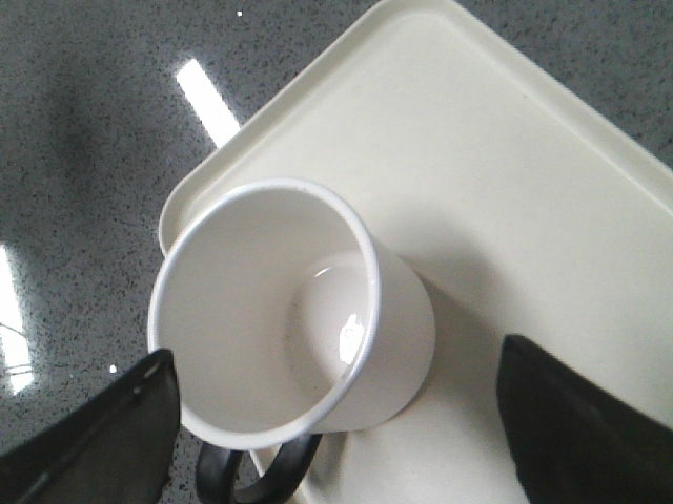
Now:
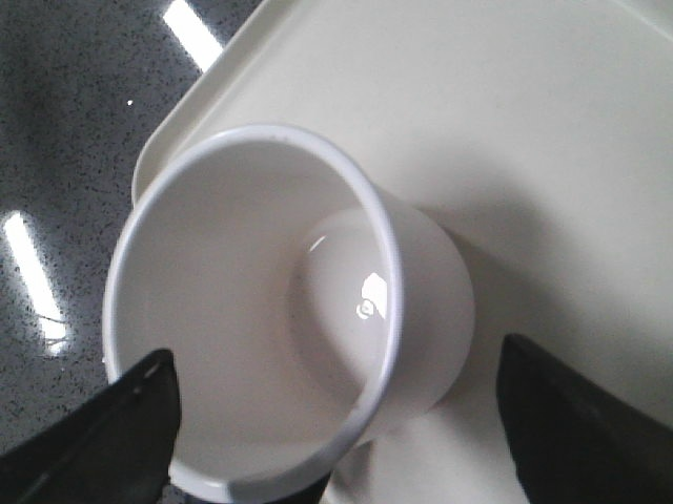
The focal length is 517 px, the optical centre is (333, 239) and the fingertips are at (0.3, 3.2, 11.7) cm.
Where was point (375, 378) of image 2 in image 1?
[348, 373]
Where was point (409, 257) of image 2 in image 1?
[387, 288]
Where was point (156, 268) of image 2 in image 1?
[190, 279]
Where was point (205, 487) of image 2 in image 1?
[211, 432]
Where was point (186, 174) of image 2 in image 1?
[225, 210]
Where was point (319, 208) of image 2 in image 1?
[319, 249]
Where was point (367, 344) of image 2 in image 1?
[345, 361]
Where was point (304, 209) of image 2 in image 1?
[307, 247]
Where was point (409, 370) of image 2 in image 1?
[378, 374]
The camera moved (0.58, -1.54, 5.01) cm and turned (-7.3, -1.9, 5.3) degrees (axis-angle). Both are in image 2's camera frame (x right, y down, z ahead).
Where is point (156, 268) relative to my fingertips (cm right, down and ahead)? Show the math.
Same point in image 1: (190, 279)
Lens distortion: small
Corrected for the turn = (190, 279) rotated by (7.3, 1.9, -5.3) degrees = (210, 225)
Disparity in x = 210 - 156 = 54 px
Pixels from centre = 210 - 333 = -123 px
Depth = (focal length * move right - pixels from centre * move ahead) / disparity = (517 * 0.58 - (-123) * 5.01) / 54 = (299.86 - (-616.23)) / 54 = 916.09 / 54 = 17.0 cm
Right of the camera = (x - centre x) * depth / focal length = (156 - 333) * 17.0 / 517 = -5.8 cm
Down from the camera = (y - centre y) * depth / focal length = (268 - 239) * 17.0 / 517 = 1.0 cm
Offset = (right, down, depth) - fingertips = (-5.8, 1.0, 17.0) - (0.3, 3.2, 11.7) = (-6.1, -2.2, 5.3) cm
Would closing now pinch that exact spot? no
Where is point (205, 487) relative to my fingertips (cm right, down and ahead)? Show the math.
Same point in image 1: (211, 432)
Lens distortion: small
Corrected for the turn = (211, 432) rotated by (7.3, 1.9, -5.3) degrees = (248, 368)
Disparity in y = 368 - 487 = -119 px
Pixels from centre = 368 - 239 = 129 px
Depth = (focal length * move down - pixels from centre * move ahead) / disparity = (517 * (-1.54) - 129 * 5.01) / (-119) = (-796.18 - 646.29) / (-119) = -1442.47 / (-119) = 12.1 cm
Right of the camera = (x - centre x) * depth / focal length = (205 - 333) * 12.1 / 517 = -3.0 cm
Down from the camera = (y - centre y) * depth / focal length = (487 - 239) * 12.1 / 517 = 5.8 cm
Offset = (right, down, depth) - fingertips = (-3.0, 5.8, 12.1) - (0.3, 3.2, 11.7) = (-3.3, 2.6, 0.4) cm
Would closing now pinch that exact spot? no
